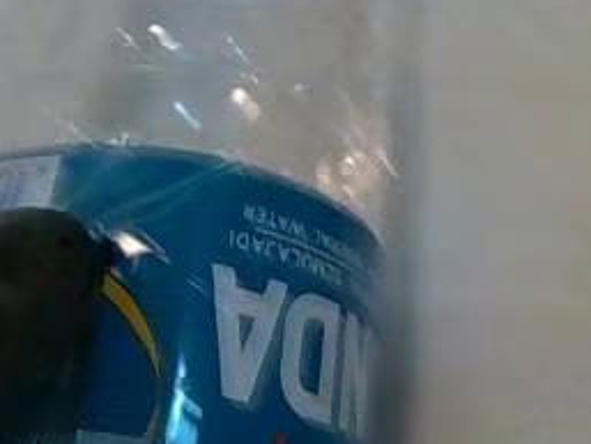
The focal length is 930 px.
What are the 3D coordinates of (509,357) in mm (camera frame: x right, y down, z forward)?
(32, 20, 142)

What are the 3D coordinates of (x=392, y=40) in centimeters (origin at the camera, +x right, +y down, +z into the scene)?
(1.8, -3.4, 17.6)

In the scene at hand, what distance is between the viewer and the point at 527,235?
15.1cm

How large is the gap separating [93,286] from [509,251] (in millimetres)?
74

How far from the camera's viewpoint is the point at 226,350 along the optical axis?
0.11m

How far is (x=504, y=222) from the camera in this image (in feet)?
0.50

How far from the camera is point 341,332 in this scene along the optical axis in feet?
0.39

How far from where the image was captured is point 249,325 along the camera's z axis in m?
0.11

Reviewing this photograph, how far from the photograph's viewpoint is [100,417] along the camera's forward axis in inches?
4.08

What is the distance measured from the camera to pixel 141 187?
0.375ft

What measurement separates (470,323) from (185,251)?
55 mm

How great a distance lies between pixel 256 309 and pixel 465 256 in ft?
0.17

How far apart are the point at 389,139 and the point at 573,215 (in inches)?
1.36

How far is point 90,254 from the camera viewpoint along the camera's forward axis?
0.10 metres

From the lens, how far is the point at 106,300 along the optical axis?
0.11 meters

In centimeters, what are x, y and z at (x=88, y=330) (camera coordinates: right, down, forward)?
(-2.3, 1.2, 10.2)
